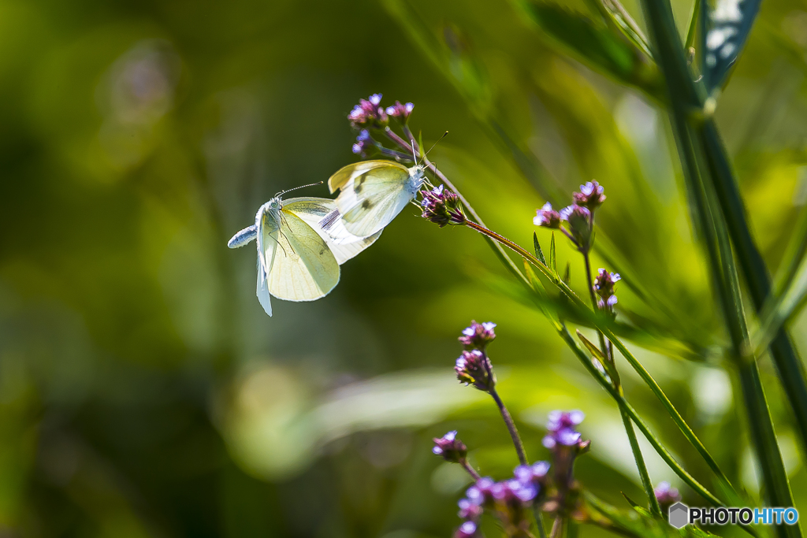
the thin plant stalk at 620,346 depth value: 17.4 cm.
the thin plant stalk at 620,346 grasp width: 0.2 cm.
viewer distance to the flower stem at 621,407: 17.5 cm.
